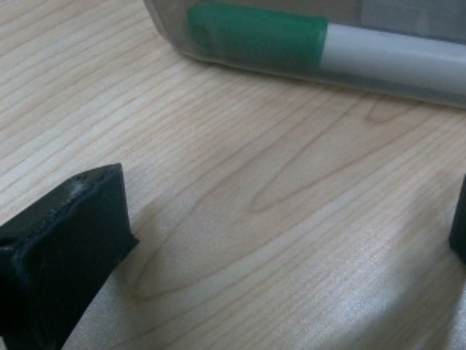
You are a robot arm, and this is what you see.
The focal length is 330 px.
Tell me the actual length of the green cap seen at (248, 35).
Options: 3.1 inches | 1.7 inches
1.7 inches
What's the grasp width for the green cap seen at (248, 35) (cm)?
1.8 centimetres.
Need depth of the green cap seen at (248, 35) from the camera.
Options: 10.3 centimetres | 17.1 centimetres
10.3 centimetres
